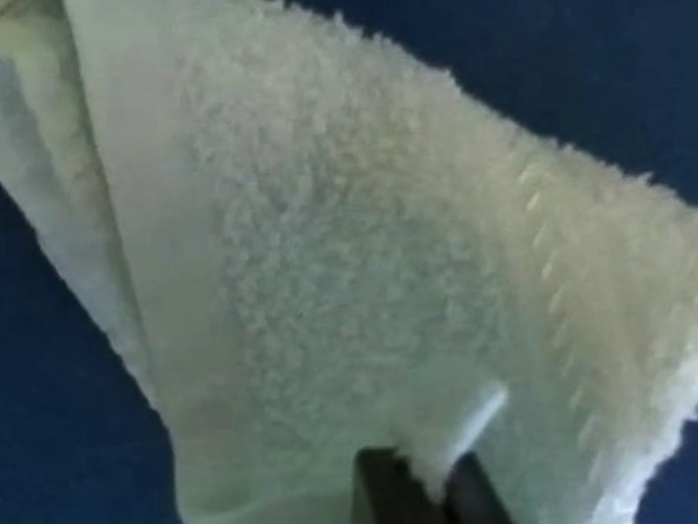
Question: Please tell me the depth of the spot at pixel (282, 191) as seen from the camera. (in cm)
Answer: 18.8cm

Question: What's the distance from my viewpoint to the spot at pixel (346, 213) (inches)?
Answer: 7.3in

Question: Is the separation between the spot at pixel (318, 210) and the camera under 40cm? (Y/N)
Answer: Y

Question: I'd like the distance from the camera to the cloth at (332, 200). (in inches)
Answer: 7.4in

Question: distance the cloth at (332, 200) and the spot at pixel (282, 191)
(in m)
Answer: 0.008m

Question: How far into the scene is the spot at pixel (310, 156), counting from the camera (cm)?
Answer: 18.8cm

